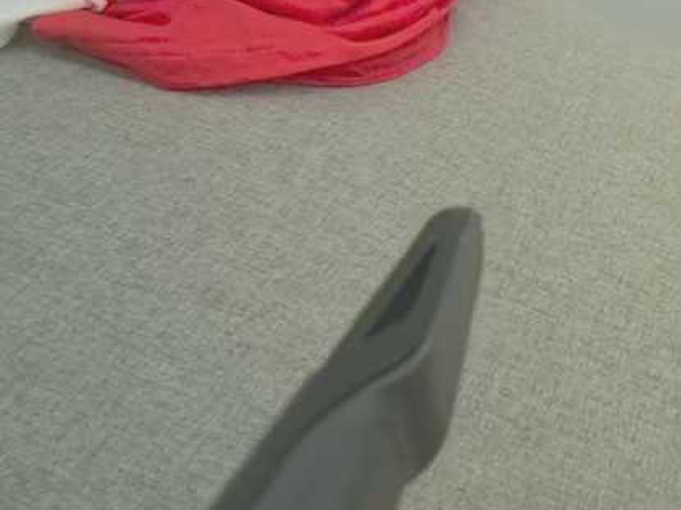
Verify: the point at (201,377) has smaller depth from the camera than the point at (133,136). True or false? True.
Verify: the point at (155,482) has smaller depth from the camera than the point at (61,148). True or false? True.
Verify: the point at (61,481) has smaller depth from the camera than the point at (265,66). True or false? True.
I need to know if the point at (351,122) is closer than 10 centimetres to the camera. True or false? False.
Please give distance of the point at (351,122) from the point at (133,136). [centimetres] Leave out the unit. 7.4
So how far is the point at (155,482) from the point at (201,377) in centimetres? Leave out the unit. 3.0
